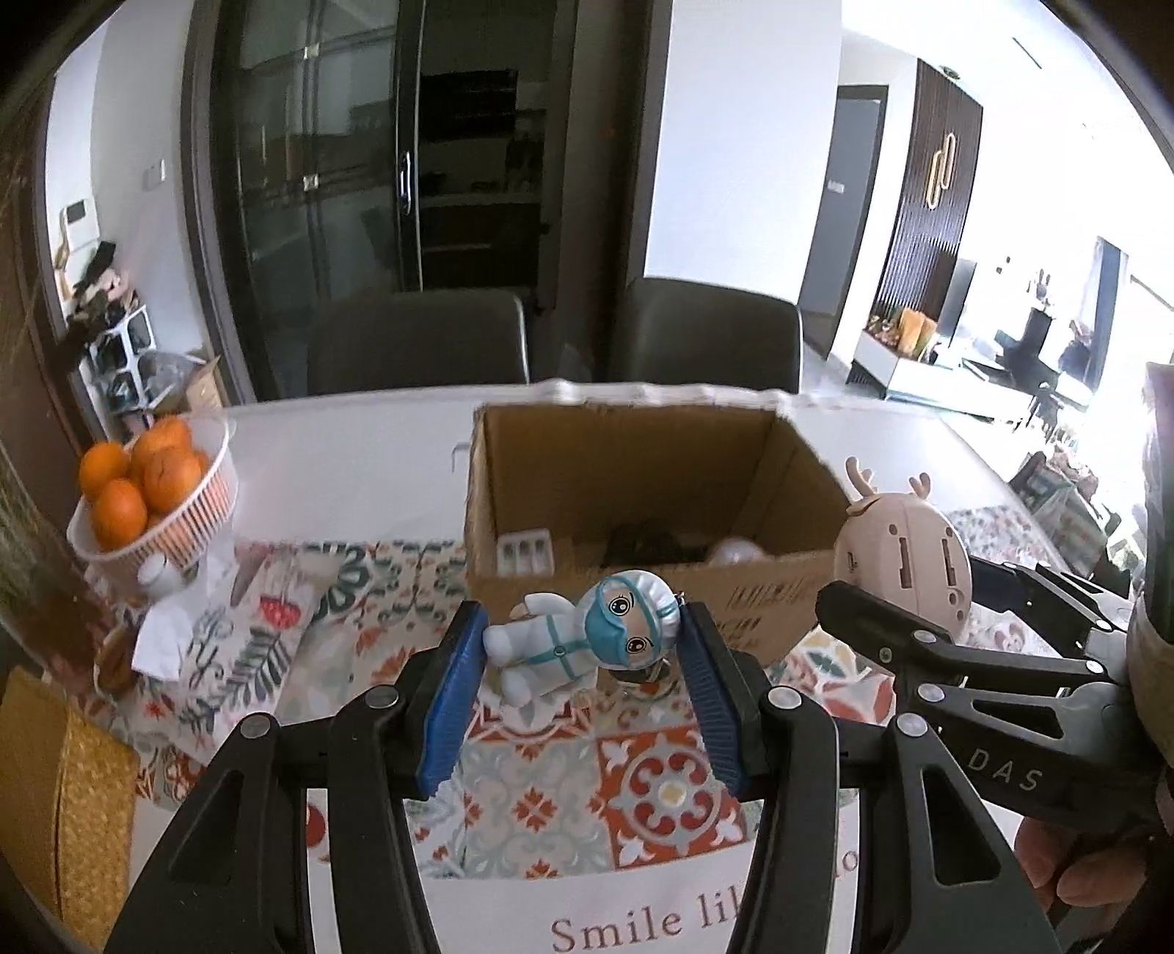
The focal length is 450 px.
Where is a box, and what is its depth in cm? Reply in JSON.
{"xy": [580, 472], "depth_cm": 35.2}
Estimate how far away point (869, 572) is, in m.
0.130
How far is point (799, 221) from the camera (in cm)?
119.8
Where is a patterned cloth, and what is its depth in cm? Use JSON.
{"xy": [613, 787], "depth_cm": 26.0}
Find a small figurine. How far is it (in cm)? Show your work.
Pixel: (625, 621)
Endpoints: (490, 661), (678, 605)
Size in the image = √((678 - 490)² + (661 - 605)²) = 196 px
True size ≈ 4.9 cm
Distance from the camera = focal length × true size / size in the image = 450 × 4.9 / 196 = 11.2 cm
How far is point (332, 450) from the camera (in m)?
0.504
